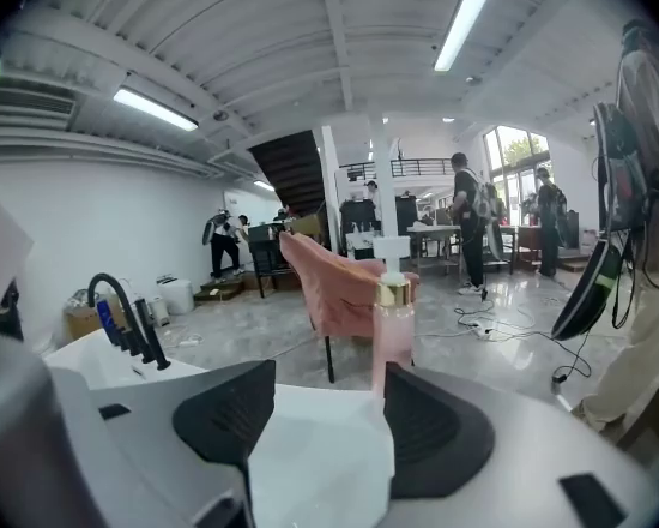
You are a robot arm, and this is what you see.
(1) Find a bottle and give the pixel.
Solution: [393, 322]
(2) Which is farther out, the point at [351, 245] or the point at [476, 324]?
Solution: The point at [351, 245].
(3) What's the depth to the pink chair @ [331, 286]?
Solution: Around 85cm.
